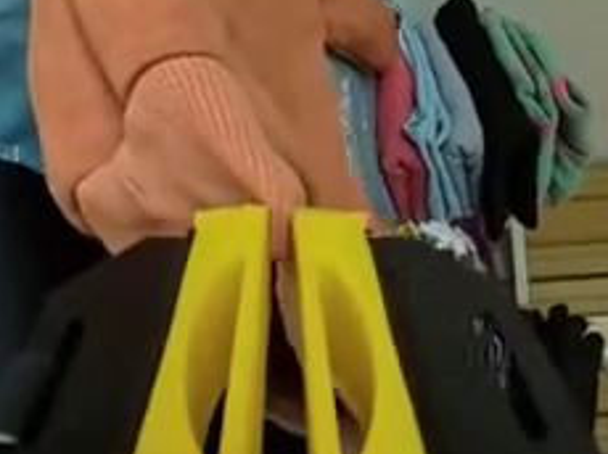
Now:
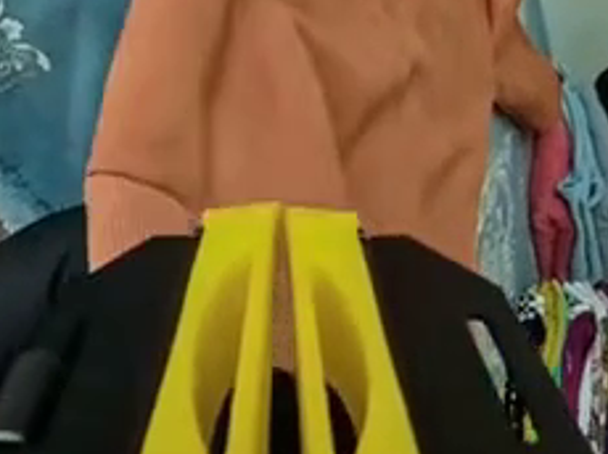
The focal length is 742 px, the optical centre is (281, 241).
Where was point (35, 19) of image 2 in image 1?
out of view
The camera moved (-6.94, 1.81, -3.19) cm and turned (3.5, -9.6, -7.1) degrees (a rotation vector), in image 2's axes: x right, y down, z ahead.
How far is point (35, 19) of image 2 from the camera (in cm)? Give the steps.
Same point in image 1: out of view, so can't triangulate
Estimated depth: about 59.7 cm
